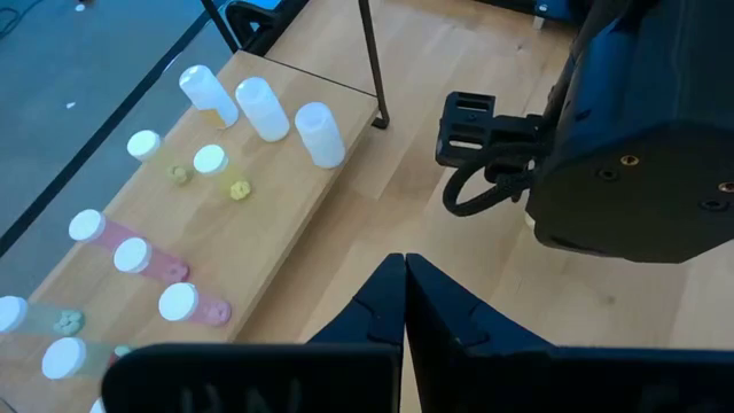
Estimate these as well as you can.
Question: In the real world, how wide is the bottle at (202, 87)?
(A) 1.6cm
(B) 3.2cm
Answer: B

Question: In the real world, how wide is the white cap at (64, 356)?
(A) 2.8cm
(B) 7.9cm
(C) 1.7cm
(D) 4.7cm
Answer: A

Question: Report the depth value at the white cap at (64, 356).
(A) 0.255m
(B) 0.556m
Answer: A

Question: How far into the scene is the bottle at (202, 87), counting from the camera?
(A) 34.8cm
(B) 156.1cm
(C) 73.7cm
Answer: A

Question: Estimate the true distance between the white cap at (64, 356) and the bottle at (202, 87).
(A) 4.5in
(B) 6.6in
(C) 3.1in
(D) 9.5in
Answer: D

